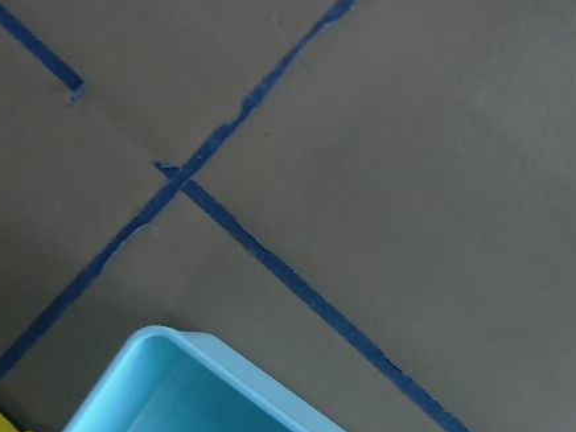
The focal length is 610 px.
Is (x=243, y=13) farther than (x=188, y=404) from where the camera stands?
Yes

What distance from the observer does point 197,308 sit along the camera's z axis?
0.382 metres

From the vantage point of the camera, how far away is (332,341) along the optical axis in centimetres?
37.5

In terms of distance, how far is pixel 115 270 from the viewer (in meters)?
0.389

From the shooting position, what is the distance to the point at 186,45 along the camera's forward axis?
1.315 ft

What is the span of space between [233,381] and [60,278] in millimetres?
148

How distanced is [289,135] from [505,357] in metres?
0.190

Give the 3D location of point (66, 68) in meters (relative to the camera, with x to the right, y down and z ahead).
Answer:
(-0.145, -0.097, 0.404)

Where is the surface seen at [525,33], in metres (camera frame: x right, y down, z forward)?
(0.154, -0.119, 0.386)

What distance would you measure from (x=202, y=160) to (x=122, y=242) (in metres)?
0.072

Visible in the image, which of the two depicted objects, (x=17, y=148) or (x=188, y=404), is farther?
(x=17, y=148)

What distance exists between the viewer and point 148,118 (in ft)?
1.304

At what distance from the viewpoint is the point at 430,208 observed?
37.9cm

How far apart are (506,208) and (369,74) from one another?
0.122 meters

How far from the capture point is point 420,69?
1.275ft

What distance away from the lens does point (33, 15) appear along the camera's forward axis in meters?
0.410

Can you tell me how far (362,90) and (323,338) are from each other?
6.25 inches

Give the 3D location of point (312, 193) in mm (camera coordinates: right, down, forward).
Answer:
(15, -14, 385)

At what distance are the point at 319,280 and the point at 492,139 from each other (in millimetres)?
142

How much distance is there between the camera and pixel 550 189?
0.375m
